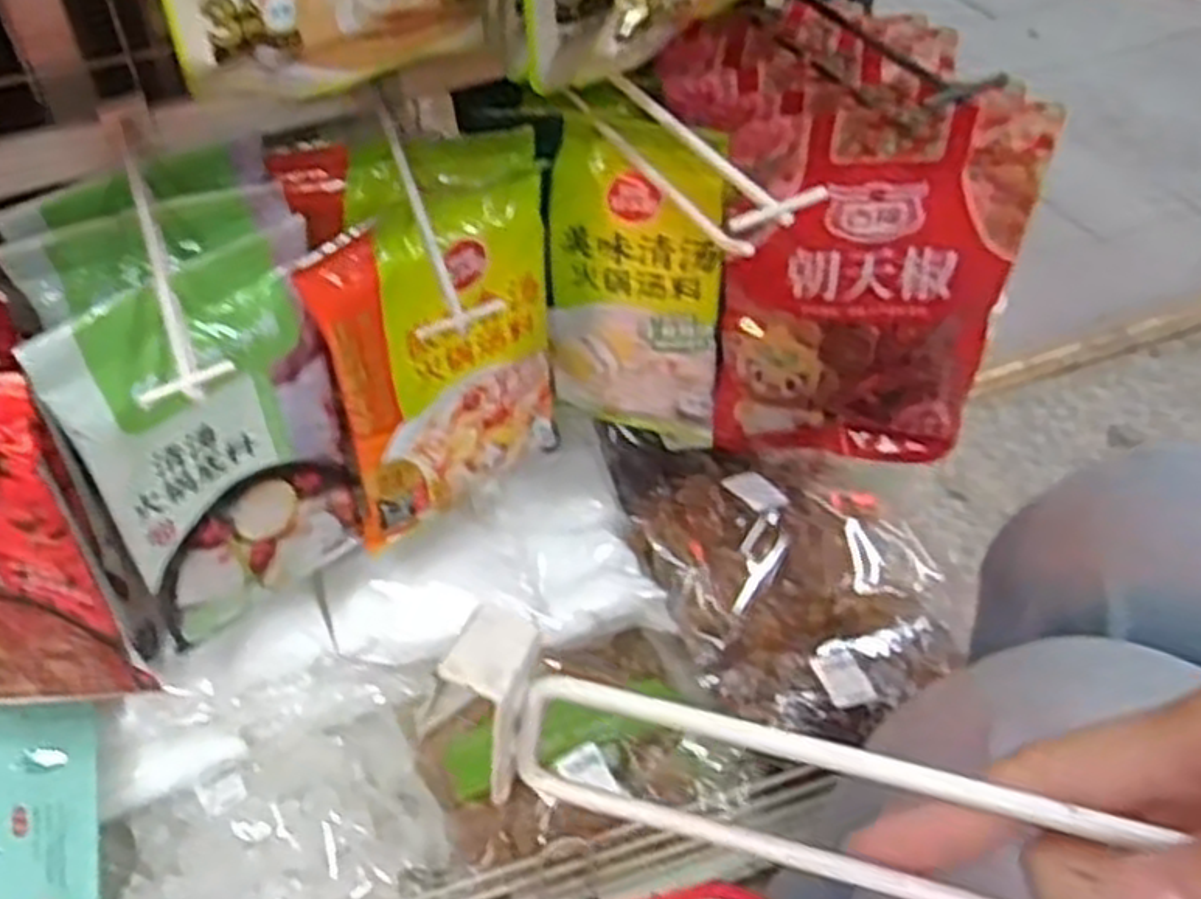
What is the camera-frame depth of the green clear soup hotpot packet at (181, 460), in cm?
60.6
